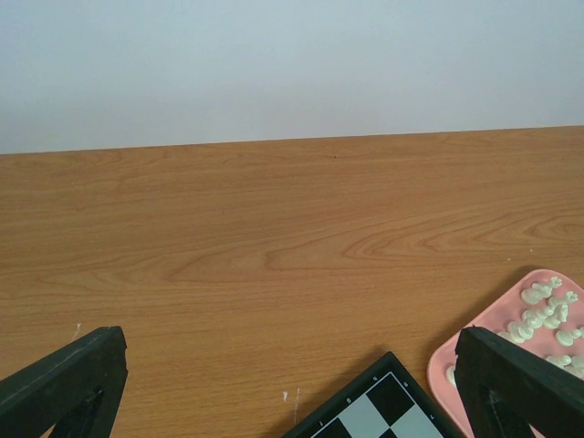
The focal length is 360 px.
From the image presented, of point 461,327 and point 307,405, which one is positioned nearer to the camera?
point 307,405

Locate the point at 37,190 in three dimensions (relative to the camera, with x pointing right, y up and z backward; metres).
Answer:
(-0.314, 0.039, -0.443)

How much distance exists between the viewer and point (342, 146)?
0.52 m

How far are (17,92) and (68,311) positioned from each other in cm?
26.4

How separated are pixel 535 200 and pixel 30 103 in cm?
65.6

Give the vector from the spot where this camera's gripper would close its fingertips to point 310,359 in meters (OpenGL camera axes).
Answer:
(0.021, -0.099, -0.248)

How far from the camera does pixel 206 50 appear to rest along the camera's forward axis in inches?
15.74

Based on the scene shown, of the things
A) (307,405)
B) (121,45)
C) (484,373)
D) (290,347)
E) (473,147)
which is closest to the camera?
(484,373)

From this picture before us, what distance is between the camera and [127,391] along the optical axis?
31.7 centimetres

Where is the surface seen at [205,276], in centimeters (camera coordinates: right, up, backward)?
(-9.0, -6.0, -38.7)

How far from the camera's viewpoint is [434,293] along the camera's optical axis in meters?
0.39

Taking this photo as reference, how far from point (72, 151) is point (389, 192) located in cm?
43.3

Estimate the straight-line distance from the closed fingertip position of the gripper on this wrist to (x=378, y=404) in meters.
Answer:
0.26

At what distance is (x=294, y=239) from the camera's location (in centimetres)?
42.1

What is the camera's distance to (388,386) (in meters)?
0.32

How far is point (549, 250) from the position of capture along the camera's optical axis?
17.05 inches

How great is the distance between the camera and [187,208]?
17.25 inches

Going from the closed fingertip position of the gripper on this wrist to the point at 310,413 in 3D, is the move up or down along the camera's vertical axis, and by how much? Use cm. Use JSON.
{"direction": "down", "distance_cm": 12.9}

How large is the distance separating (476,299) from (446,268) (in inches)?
1.77

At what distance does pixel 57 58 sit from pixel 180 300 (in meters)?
0.30

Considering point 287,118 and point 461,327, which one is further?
point 287,118

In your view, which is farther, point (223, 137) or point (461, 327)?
point (223, 137)

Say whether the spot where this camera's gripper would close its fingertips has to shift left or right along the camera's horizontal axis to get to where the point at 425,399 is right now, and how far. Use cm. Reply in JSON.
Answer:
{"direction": "right", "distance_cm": 12.1}

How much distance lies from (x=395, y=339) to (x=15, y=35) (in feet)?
1.62

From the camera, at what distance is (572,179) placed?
1.661 feet

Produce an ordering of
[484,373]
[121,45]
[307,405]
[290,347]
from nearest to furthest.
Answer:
1. [484,373]
2. [307,405]
3. [290,347]
4. [121,45]

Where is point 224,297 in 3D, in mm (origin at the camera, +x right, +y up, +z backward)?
(-67, -80, -374)
